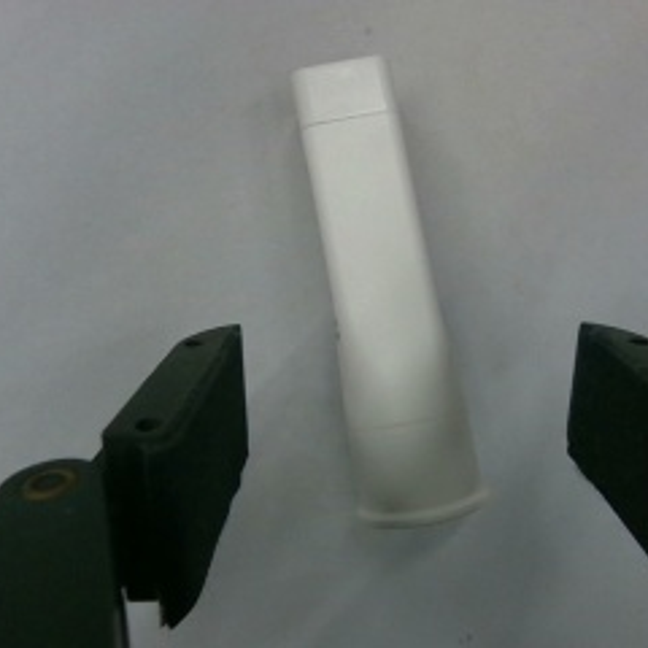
Determine whether the white tube is narrower than 40 mm. Return a boolean. true
Measure the white tube for me, longest side. 89 mm
depth of the white tube 110 mm
